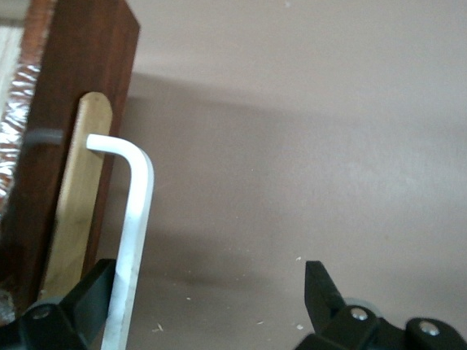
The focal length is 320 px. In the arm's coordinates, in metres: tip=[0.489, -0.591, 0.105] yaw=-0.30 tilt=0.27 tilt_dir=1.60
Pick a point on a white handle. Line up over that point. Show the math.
White handle: pixel (141, 179)
Where the gripper would land: (233, 250)
Gap right in the picture: about -0.027 m
Gap up in the picture: about 0.049 m
Picture right, in the arm's axes = (cos(yaw), sin(yaw)) = (cos(-0.30), sin(-0.30)) = (0.955, -0.296)
Picture up, in the arm's axes = (-sin(yaw), cos(yaw)) = (0.296, 0.955)
Move = gap right * picture right + gap up * picture up = -0.027 * (0.955, -0.296) + 0.049 * (0.296, 0.955) = (-0.011, 0.055) m
New position = tip + move = (0.489, -0.591) + (-0.011, 0.055) = (0.478, -0.536) m
Distance to move = sqrt((-0.011)^2 + 0.055^2) = 0.056 m
Lined up to begin with (within 0.02 m)? 0.056 >= 0.02, so no
